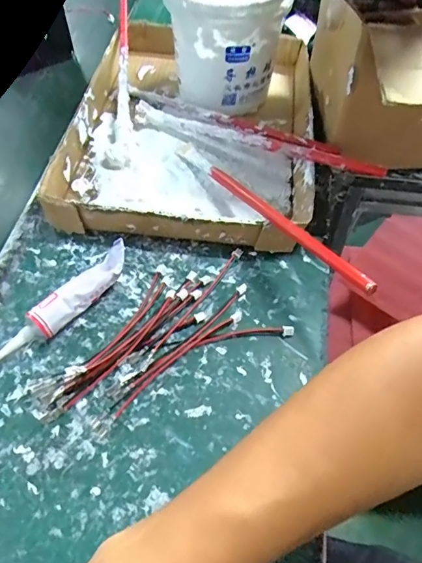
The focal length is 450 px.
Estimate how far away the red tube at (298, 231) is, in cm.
35.5
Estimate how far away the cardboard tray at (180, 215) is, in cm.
47.5
